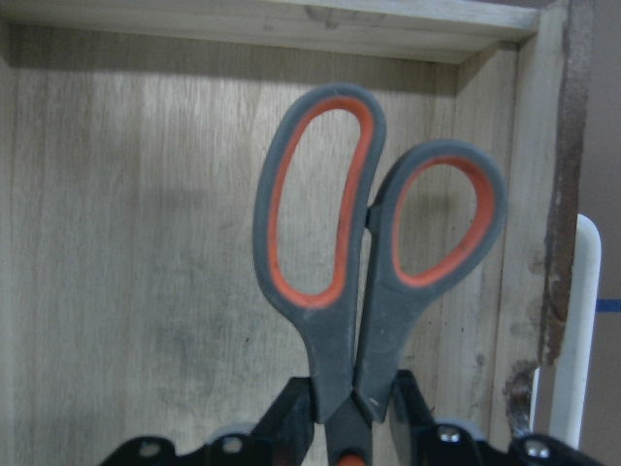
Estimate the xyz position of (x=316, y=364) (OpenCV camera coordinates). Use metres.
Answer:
(0.002, 0.040, 0.138)

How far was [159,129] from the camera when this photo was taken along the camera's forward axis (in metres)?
0.208

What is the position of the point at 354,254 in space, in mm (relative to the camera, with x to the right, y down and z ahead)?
(13, 6, 136)

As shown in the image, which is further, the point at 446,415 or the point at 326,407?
the point at 446,415

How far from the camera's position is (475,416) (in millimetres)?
205

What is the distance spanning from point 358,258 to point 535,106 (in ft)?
0.330

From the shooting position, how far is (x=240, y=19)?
0.593 feet

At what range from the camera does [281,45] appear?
209mm

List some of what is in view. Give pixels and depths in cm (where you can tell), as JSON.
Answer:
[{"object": "plywood floor", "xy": [127, 252], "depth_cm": 21.2}, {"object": "handles", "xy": [330, 244]}]

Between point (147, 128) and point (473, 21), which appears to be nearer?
point (473, 21)

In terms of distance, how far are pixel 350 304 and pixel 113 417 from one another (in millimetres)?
151

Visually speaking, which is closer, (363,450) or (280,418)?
(280,418)

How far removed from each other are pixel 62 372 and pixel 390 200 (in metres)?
0.178

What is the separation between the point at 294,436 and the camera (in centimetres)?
12.1

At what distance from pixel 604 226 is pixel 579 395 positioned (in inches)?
6.72

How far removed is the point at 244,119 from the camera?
0.695ft

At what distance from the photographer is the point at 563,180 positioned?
6.49 inches

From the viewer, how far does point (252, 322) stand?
222 millimetres
